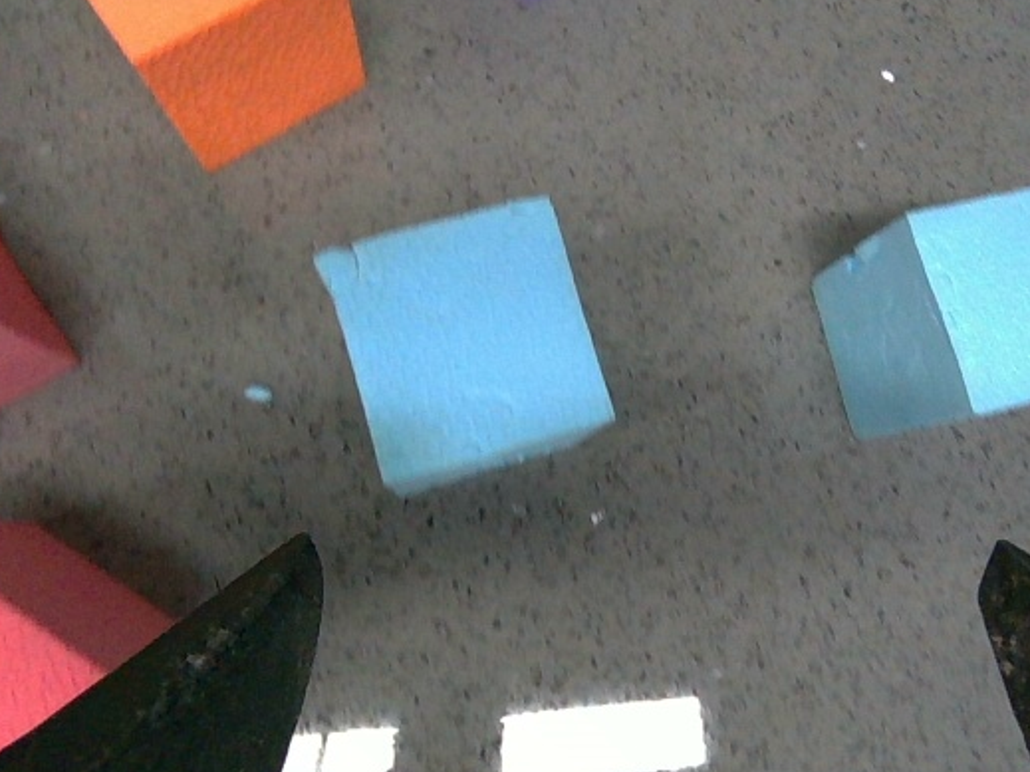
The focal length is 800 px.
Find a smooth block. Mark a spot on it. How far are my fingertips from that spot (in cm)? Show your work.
Where the fingertips would meet: pixel (652, 568), depth ≈ 10.2 cm
Smooth block: pixel (469, 344), depth ≈ 18.7 cm
Ahead = object depth − fingertip depth = 18.7 − 10.2 = 8.5 cm
Right of the fingertips ≈ -3.5 cm
Down from the fingertips ≈ -3.7 cm
Straight-line distance = √(ahead² + right² + down²) = √(8.5² + (-3.5)² + (-3.7)²) = 9.9 cm
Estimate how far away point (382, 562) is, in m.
0.234
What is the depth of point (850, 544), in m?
0.261
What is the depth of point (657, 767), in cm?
23.9
